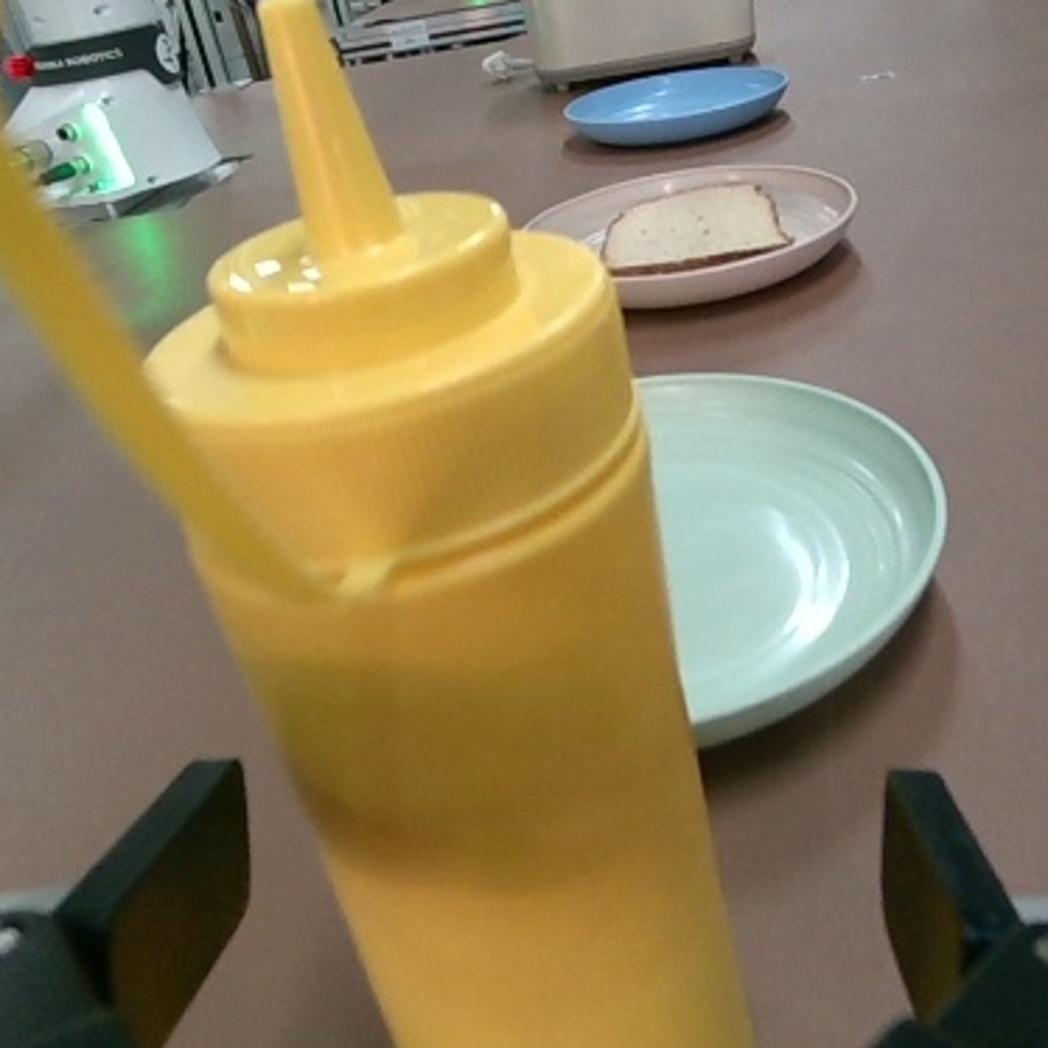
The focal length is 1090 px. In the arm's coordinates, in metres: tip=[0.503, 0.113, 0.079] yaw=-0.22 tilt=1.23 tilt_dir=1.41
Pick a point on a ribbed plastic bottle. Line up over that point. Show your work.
Ribbed plastic bottle: at (402, 374)
Where the gripper would land: (577, 789)
Error right in the picture ≈ -0.003 m
Error up in the picture ≈ -0.014 m (as if seen from straight overhead; perspective puts the point's pixel above the landing spot)
Picture right, in the arm's axes = (cos(yaw), sin(yaw)) = (cos(-0.22), sin(-0.22)) = (0.976, -0.218)
Picture up, in the arm's axes = (-sin(yaw), cos(yaw)) = (0.218, 0.976)
Move = error right × picture right + error up × picture up = -0.003 × (0.976, -0.218) + (-0.014) × (0.218, 0.976) = (-0.006, -0.013) m
New position = tip + move = (0.503, 0.113) + (-0.006, -0.013) = (0.497, 0.100) m
Length of the move = √((-0.006)² + (-0.013)²) = 0.014 m
Lined up before the move (within 0.02 m)? 0.014 < 0.02, so yes
